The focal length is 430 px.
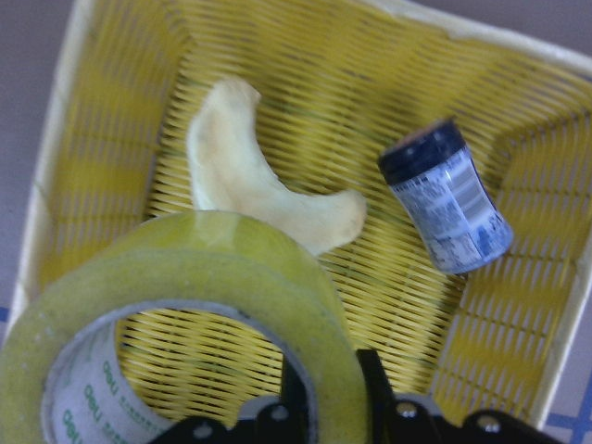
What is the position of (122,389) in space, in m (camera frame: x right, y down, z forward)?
(-0.070, 0.068, 0.175)

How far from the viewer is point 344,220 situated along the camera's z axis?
250 mm

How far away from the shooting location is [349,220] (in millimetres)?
251

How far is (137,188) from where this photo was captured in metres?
0.260

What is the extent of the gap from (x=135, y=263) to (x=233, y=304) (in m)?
0.027

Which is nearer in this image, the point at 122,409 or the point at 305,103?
the point at 122,409

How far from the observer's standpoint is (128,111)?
23.7cm

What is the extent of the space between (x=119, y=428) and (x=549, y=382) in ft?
0.672

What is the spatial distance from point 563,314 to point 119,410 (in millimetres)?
213

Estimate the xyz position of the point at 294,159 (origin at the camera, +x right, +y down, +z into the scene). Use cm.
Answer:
(-0.1, -3.9, 26.7)

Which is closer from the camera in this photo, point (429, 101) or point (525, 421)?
point (525, 421)

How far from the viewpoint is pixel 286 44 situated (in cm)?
25.1

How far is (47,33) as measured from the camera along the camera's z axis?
25.8 centimetres

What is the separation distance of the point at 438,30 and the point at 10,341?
211mm

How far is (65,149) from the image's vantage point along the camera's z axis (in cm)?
21.0

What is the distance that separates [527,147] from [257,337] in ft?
0.690

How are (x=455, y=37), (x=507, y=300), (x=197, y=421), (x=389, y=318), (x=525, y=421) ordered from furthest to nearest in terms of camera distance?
(x=389, y=318)
(x=507, y=300)
(x=525, y=421)
(x=455, y=37)
(x=197, y=421)

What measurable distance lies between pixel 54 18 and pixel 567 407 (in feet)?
1.413

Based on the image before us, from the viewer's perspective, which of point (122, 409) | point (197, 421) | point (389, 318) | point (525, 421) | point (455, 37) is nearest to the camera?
point (197, 421)

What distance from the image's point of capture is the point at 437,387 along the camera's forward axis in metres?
0.295

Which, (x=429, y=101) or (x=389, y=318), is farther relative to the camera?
(x=389, y=318)

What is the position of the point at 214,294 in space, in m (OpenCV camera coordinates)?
(-0.021, 0.019, 0.112)

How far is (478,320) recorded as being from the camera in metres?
0.274
